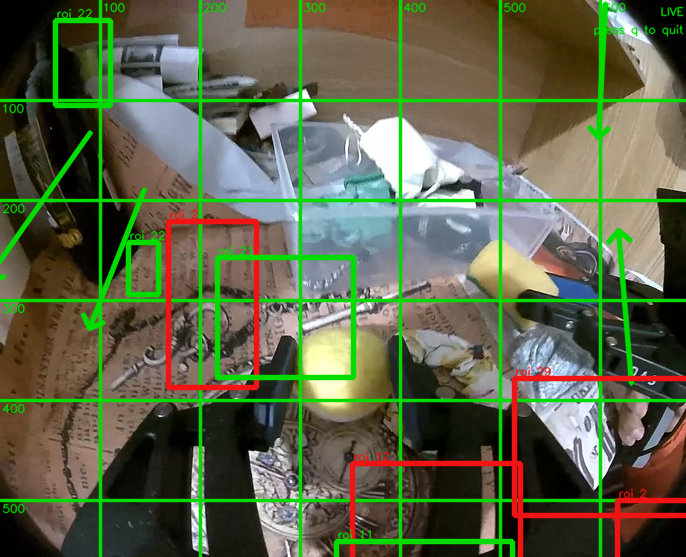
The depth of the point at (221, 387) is 13 cm.
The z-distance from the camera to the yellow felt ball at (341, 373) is 10 cm.
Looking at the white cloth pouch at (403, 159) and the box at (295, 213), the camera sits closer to the box.
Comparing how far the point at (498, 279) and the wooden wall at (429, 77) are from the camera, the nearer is the point at (498, 279).
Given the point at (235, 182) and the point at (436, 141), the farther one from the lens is the point at (436, 141).
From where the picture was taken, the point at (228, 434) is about 6 cm away.
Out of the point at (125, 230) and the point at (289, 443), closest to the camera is the point at (289, 443).
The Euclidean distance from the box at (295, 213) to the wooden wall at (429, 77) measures 36 cm.
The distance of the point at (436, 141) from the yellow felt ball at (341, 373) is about 30 cm.
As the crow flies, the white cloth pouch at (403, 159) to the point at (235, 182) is 16 cm.
